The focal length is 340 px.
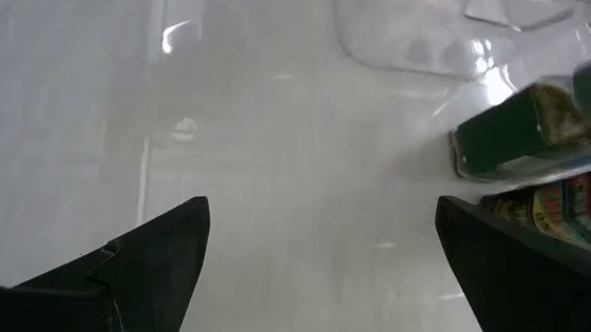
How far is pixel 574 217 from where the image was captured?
18.4cm

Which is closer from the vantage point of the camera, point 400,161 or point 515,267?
point 515,267

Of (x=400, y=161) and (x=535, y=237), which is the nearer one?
(x=535, y=237)

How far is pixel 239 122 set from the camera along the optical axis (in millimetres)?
218

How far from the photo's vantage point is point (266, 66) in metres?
0.24

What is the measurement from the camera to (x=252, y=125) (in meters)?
0.22

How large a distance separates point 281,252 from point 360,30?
0.19 m

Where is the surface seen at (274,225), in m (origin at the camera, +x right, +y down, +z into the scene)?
(-0.012, 0.035, 0.206)

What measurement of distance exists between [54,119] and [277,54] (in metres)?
0.14

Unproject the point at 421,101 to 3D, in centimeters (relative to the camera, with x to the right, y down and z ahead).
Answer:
(10.1, -5.2, 27.2)

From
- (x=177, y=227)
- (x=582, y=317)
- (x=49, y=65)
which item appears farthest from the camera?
(x=49, y=65)

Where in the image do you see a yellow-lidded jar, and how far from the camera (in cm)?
(582, 211), 18.2 cm

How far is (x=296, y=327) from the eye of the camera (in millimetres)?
193

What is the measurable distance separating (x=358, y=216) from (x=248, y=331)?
0.312ft

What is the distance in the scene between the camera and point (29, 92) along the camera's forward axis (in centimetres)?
18.5

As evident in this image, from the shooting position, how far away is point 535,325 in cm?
7.0

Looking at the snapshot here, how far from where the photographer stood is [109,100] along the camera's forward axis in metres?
0.20

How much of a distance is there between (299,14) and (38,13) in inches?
6.63
